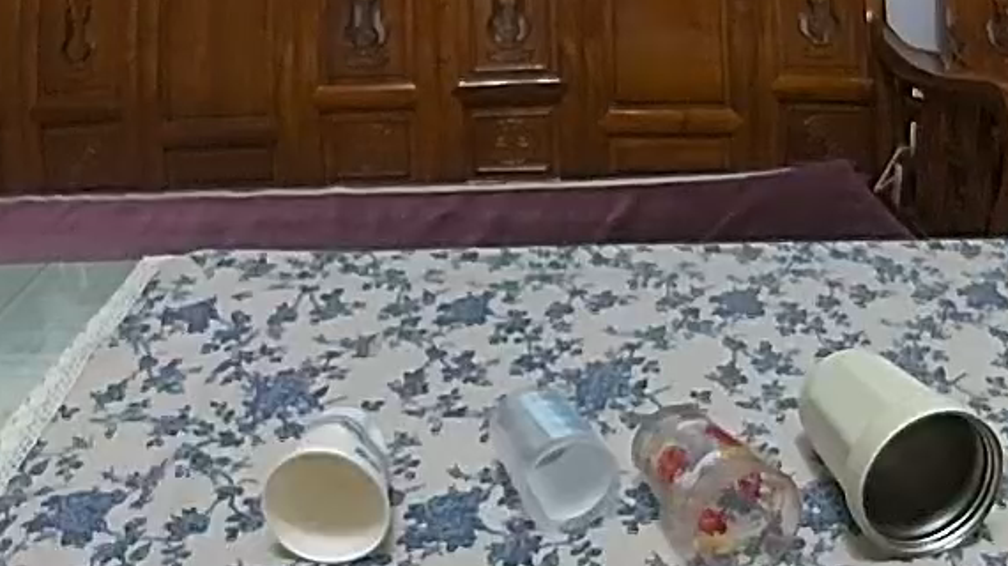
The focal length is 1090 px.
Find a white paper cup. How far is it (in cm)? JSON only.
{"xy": [329, 496], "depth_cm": 58.7}
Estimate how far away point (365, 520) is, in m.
0.590
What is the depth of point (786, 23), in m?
1.648
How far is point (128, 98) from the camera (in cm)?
168.9
